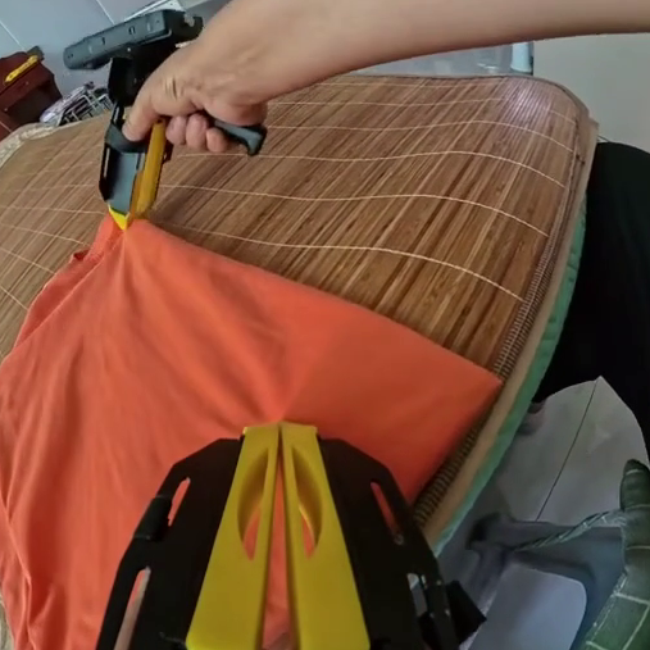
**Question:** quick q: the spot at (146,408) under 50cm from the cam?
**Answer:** Yes

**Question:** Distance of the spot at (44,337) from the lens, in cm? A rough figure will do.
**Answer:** 37

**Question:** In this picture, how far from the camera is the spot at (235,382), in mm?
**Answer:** 242

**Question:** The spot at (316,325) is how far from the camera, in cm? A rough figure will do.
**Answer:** 25

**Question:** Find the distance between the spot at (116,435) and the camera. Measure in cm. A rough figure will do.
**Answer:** 25

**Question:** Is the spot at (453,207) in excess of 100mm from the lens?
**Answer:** Yes

